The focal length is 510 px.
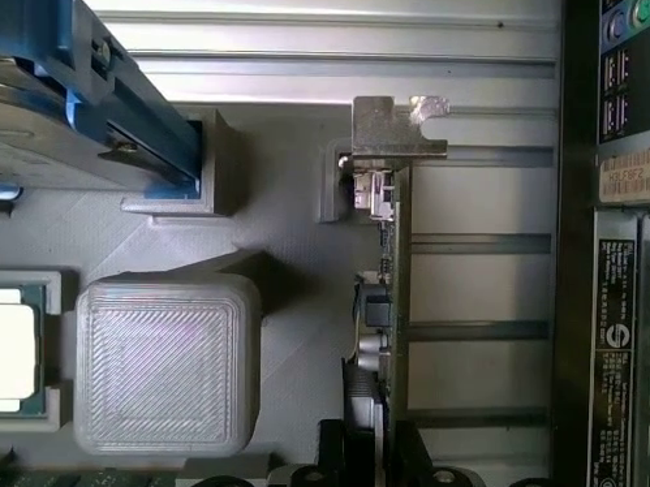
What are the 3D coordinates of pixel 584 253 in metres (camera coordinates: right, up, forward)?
(0.109, -0.004, 0.215)

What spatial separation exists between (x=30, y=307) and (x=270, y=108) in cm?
12.7

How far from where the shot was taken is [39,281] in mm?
206

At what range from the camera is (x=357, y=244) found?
8.84 inches

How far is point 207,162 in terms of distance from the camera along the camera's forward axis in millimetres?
180

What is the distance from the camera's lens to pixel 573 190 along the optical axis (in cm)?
21.5

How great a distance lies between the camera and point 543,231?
9.19 inches

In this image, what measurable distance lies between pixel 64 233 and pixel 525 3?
8.97 inches

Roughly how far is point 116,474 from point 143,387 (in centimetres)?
16.4

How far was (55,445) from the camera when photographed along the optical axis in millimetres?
217

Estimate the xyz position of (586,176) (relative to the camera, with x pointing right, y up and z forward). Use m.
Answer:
(0.110, 0.028, 0.214)

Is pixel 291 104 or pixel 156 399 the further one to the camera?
pixel 291 104

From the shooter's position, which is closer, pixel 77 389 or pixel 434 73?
pixel 77 389

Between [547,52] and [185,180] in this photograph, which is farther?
[547,52]

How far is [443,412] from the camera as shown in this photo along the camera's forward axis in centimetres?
23.4

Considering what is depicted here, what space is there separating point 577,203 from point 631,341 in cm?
6.3

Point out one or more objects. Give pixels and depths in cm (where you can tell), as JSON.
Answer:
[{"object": "ribbed grey block", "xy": [168, 365], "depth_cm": 8.0}, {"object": "fixture", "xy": [265, 222], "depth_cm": 22.2}, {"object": "gpu", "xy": [388, 271]}]

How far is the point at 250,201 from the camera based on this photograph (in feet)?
0.727
